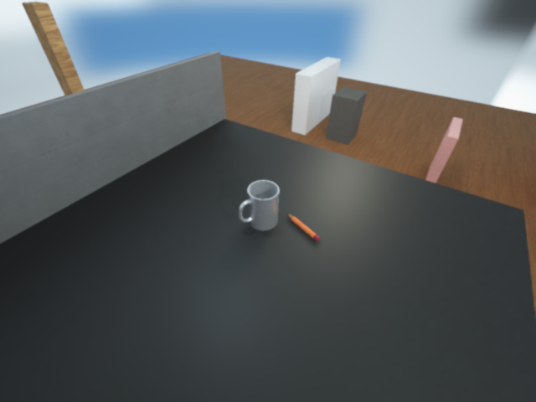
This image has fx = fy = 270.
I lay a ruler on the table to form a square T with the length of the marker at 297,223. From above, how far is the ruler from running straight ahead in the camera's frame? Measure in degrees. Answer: 52 degrees.
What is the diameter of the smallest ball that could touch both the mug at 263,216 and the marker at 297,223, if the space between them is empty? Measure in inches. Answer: 1.2 in.
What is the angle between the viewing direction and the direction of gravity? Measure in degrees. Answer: 49 degrees.
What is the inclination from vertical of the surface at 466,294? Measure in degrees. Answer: 90 degrees.
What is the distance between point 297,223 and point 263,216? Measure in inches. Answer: 4.2 in.
